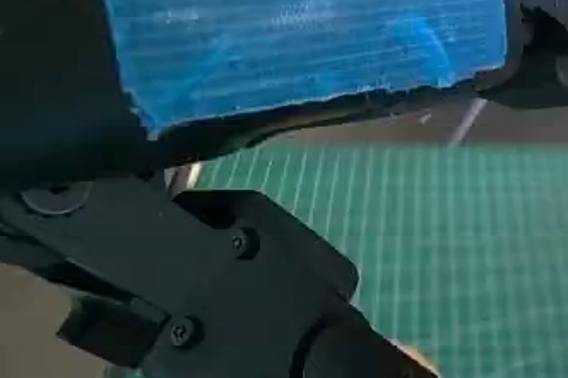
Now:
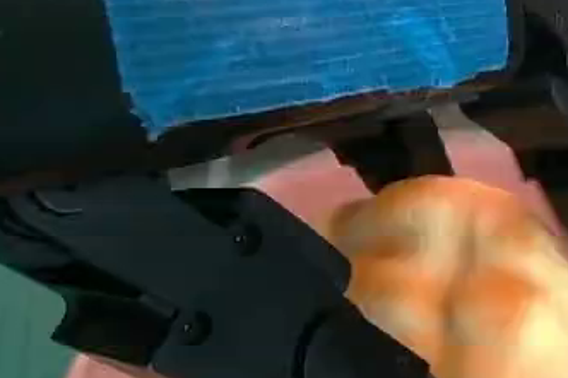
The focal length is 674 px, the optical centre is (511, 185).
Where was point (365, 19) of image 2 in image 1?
on the gripper
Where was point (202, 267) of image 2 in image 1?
on the gripper
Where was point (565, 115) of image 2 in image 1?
on the gripper
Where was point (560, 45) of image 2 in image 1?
on the gripper
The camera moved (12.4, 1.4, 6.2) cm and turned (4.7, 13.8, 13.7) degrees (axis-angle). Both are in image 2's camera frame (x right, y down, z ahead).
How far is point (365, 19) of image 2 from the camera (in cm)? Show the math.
Match in image 1: it moves with the camera, so can't triangulate
Estimated depth ≈ 6.7 cm
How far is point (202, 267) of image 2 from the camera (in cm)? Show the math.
Match in image 1: it moves with the camera, so can't triangulate
Estimated depth ≈ 7.6 cm
